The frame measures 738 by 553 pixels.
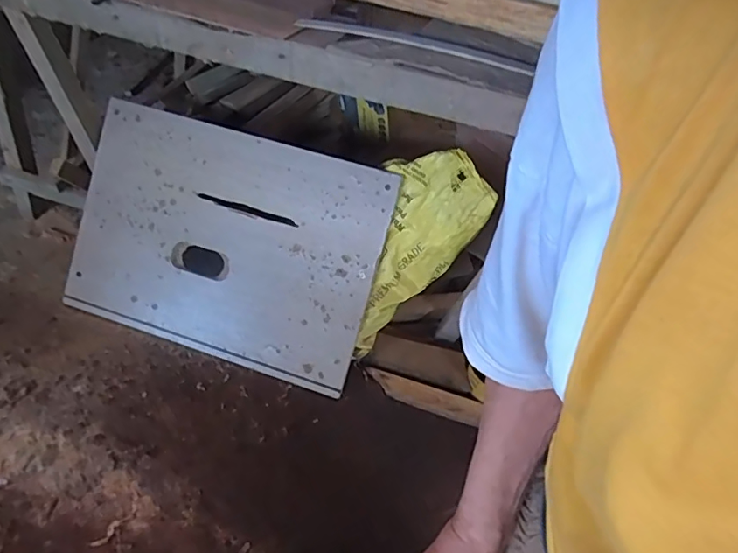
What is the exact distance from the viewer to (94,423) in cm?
121.4

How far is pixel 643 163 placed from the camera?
203mm

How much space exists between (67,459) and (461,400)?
94.1 centimetres

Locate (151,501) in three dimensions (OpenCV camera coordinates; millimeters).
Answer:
(-485, 503, 1147)

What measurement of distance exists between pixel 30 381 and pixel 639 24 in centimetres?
147.7

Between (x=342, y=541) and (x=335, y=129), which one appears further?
(x=335, y=129)

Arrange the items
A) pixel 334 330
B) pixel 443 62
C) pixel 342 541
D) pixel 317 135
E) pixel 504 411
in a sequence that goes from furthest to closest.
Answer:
pixel 317 135, pixel 334 330, pixel 342 541, pixel 443 62, pixel 504 411

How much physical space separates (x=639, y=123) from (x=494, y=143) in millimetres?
1487

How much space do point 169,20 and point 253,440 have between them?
947 millimetres

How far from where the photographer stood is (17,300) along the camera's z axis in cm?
145.3

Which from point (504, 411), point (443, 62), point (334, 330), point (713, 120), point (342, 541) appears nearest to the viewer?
point (713, 120)

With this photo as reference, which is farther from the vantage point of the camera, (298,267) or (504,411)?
(298,267)

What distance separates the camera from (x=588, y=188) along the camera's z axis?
9.14 inches

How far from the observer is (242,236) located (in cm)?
134.7

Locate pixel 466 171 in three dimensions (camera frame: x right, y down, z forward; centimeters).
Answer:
(22.2, -24.0, 117.1)

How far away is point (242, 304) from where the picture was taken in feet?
4.43

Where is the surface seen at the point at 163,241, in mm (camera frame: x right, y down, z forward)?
(-550, -93, 1377)

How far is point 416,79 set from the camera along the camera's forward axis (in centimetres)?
98.2

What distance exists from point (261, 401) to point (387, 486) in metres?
0.37

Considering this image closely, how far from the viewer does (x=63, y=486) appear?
3.784 feet

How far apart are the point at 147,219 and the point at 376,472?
0.89m

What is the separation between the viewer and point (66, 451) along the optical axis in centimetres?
117.4

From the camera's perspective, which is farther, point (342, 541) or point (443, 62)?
point (342, 541)
